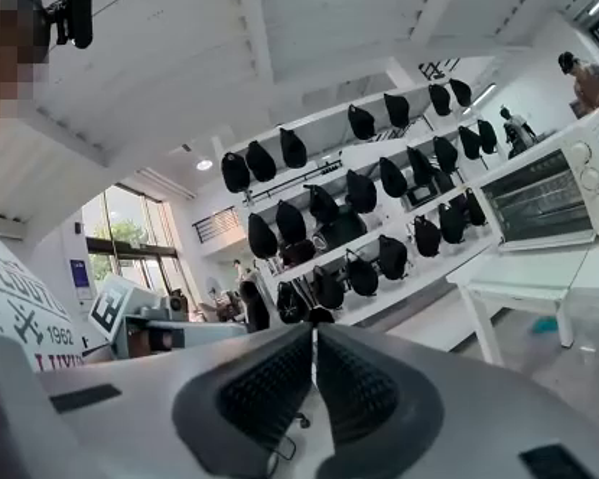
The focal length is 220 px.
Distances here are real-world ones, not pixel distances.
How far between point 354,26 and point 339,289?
244.3 cm

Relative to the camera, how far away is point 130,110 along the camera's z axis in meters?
1.59

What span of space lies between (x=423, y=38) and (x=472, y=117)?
1482 millimetres

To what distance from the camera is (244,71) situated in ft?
5.72

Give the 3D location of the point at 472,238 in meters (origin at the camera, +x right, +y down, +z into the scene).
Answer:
(1.170, 0.024, 1.222)

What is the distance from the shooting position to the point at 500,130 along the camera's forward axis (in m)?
3.16

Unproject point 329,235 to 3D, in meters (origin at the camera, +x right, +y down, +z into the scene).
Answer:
(0.185, -0.020, 1.322)

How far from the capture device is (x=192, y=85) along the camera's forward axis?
65.94 inches

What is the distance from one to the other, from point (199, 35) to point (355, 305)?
226.0 cm

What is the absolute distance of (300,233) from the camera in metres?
1.18

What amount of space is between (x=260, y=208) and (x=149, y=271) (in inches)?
218.08

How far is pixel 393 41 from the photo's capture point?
1818 mm

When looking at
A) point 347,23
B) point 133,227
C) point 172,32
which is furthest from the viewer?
point 133,227

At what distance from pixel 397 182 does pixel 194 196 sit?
7.06 m

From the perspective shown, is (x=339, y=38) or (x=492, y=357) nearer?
(x=492, y=357)

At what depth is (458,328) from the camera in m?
1.21

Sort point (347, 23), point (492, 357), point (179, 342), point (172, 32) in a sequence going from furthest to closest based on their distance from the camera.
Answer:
1. point (347, 23)
2. point (172, 32)
3. point (492, 357)
4. point (179, 342)

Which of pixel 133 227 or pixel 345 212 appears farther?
pixel 133 227

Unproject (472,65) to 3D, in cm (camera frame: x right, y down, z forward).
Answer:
(307.3, -305.3, 243.2)

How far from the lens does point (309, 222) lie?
54.58 inches

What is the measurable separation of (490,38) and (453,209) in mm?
3667

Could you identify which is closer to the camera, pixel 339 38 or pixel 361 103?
pixel 361 103

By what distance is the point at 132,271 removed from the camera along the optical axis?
4643mm
